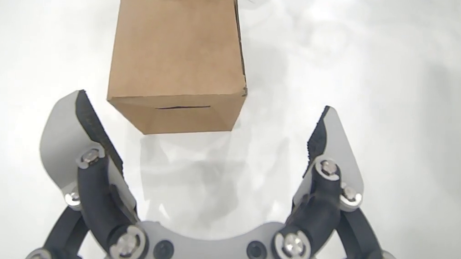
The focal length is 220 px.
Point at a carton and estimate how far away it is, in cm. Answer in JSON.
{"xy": [177, 54], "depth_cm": 13.1}
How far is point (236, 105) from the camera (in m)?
0.140
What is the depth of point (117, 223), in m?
0.067
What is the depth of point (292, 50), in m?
0.239
